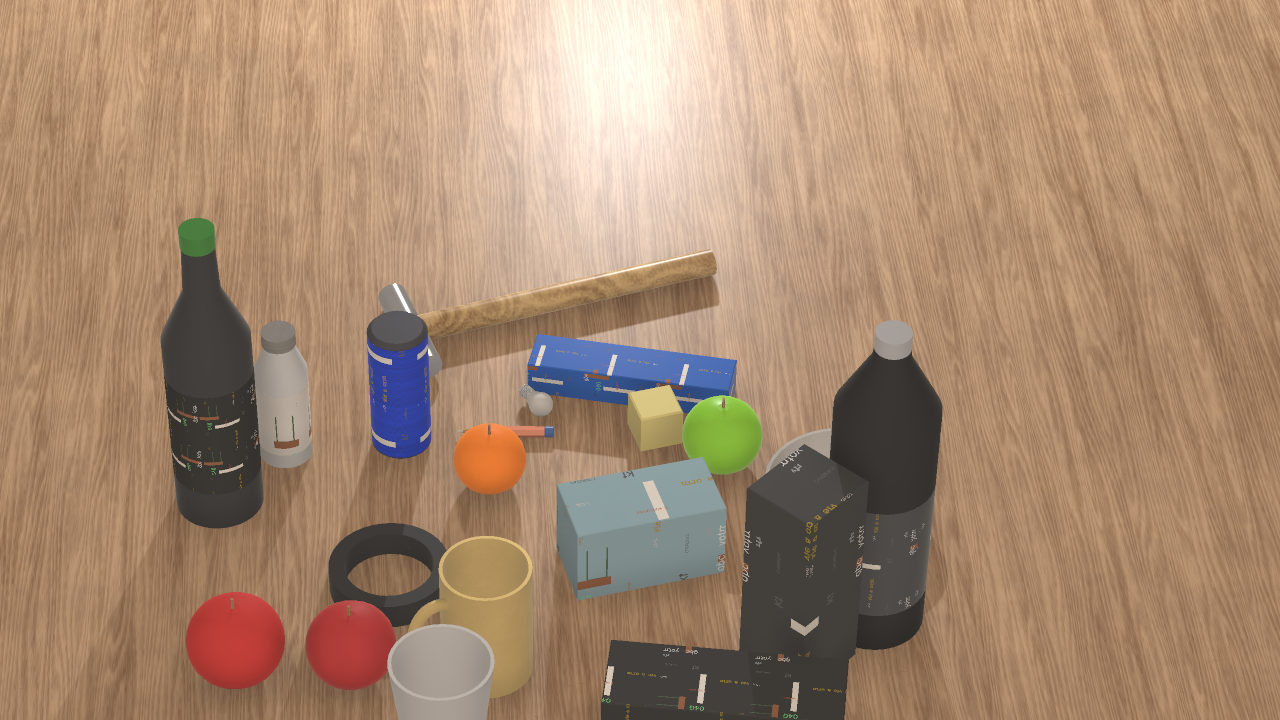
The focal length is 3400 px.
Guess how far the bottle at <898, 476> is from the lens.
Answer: The bottle at <898, 476> sits 2.72 m from the camera.
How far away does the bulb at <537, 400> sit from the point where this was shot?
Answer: In camera coordinates, the bulb at <537, 400> has a depth of 3.06 m.
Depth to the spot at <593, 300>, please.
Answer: The z-distance from the camera to the spot at <593, 300> is 3.18 m.
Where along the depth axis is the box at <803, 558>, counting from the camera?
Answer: Relative to the camera, the box at <803, 558> sits at a depth of 2.70 m.
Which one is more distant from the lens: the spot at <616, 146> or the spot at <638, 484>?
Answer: Measured from the camera, the farther of the spot at <616, 146> and the spot at <638, 484> is the spot at <616, 146>.
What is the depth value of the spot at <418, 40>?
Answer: The distance between the lens and the spot at <418, 40> is 3.51 m.
